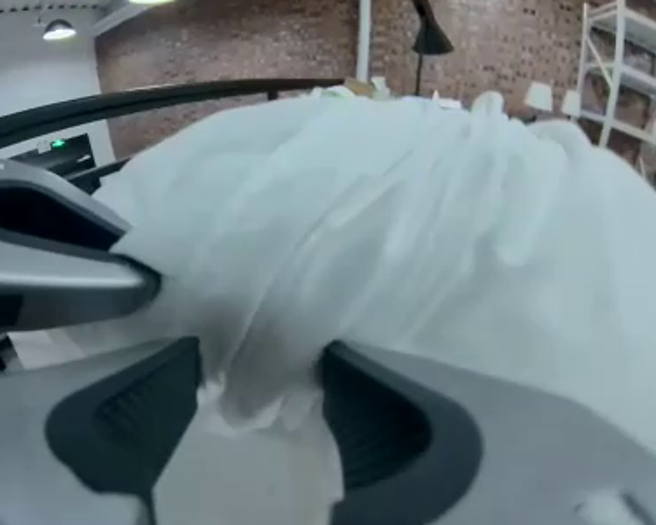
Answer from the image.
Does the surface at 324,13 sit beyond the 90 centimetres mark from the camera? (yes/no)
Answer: Yes.
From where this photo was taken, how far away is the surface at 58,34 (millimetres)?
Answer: 1636 millimetres.
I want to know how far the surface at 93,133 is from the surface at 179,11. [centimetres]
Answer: 353.6 centimetres.
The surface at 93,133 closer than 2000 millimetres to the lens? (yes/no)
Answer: No.
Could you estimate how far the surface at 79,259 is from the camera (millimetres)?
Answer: 72 millimetres.
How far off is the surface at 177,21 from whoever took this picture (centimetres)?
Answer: 242.8 centimetres.
